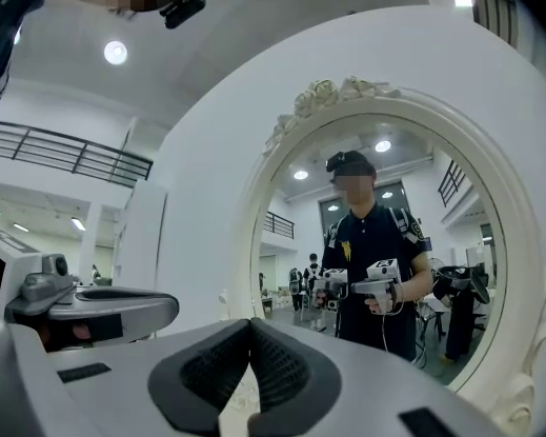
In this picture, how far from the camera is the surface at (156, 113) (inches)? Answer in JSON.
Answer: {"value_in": 124.2}
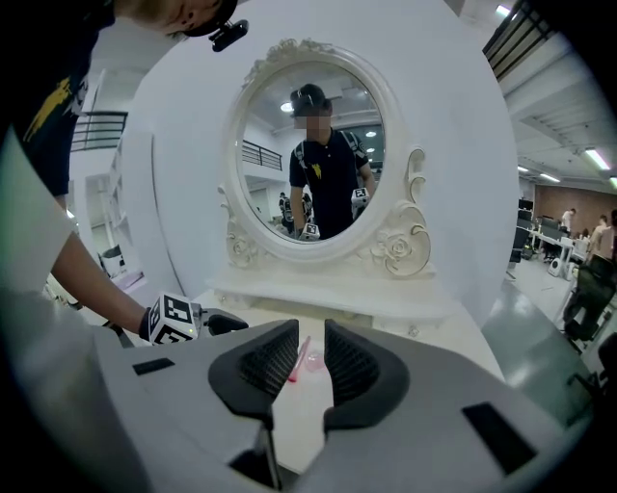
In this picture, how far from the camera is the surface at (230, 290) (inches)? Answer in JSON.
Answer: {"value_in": 16.0}
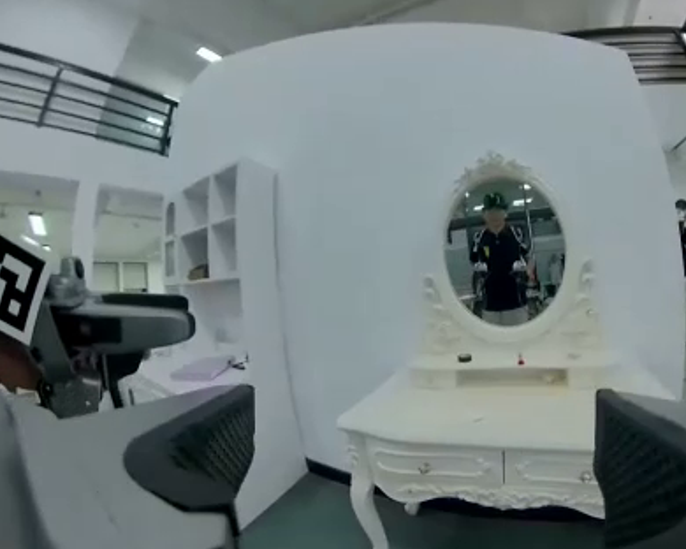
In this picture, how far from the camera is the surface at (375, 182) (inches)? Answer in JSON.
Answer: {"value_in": 47.2}
